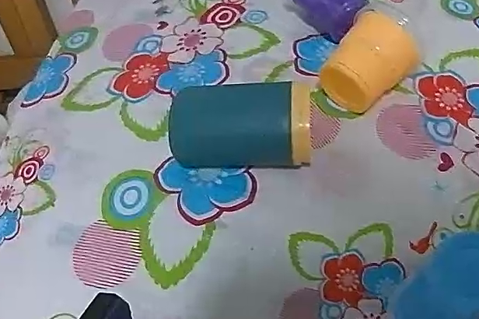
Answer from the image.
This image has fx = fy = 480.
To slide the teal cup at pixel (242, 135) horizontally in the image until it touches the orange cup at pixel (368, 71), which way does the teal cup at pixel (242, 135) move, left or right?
right
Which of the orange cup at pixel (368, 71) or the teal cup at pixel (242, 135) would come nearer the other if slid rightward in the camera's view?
the teal cup
